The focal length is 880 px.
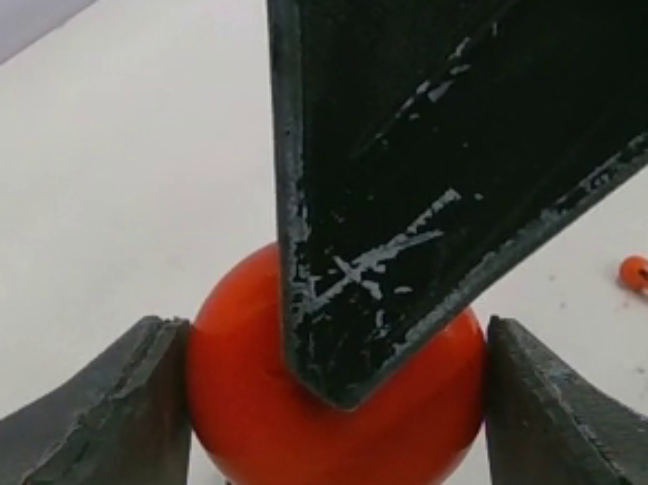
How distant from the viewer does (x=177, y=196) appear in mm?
500

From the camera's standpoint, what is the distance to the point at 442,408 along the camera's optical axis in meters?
0.131

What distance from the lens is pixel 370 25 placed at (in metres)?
0.103

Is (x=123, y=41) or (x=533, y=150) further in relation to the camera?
(x=123, y=41)

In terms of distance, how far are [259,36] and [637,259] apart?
12.18 inches

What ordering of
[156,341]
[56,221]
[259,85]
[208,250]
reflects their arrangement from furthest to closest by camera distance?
[259,85] → [56,221] → [208,250] → [156,341]

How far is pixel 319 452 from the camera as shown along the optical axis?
5.21 inches

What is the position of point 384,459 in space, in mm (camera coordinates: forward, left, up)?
(132, -9, -33)

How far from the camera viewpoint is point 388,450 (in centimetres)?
13.1

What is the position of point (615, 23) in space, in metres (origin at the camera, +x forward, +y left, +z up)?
(0.097, -0.033, 0.025)

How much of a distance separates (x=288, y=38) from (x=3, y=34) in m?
0.602

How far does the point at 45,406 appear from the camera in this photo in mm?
103

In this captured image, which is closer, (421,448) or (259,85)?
(421,448)

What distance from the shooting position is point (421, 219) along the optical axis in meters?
0.111

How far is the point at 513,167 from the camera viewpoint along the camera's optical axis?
10.6cm

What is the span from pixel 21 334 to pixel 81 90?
0.204 metres

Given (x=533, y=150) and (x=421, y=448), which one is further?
(x=421, y=448)

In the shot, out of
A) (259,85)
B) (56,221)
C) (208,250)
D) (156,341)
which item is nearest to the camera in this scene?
(156,341)

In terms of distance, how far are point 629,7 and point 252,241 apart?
1.243 ft

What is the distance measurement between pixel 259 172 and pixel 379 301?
392 mm

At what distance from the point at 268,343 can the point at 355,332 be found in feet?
0.057

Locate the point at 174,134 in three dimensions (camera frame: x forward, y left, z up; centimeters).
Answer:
(54.0, 9.2, 6.7)

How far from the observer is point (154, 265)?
1.536 feet
